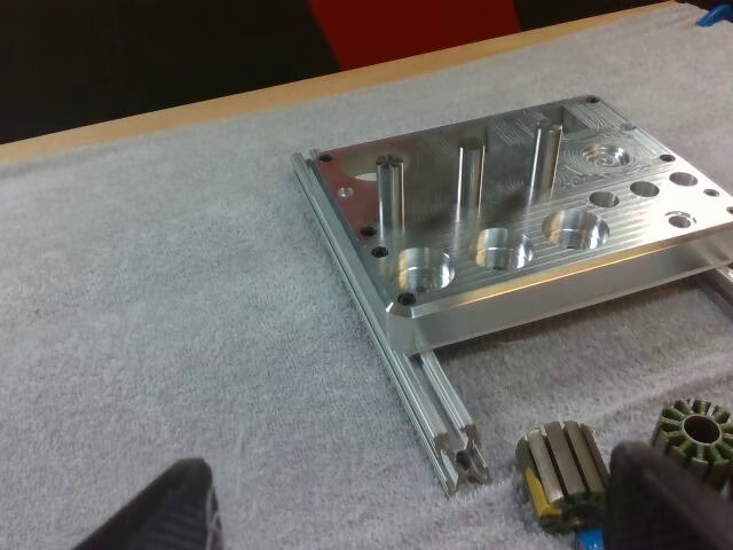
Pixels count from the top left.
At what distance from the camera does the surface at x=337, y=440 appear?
It's 37.8 cm away.
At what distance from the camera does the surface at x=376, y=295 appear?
It's 39.2 cm away.
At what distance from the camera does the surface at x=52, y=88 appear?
It's 89.3 cm away.
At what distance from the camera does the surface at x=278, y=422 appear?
It's 38.8 cm away.
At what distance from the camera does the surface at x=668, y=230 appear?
It's 41.8 cm away.
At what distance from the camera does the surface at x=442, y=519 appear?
It's 34.1 cm away.
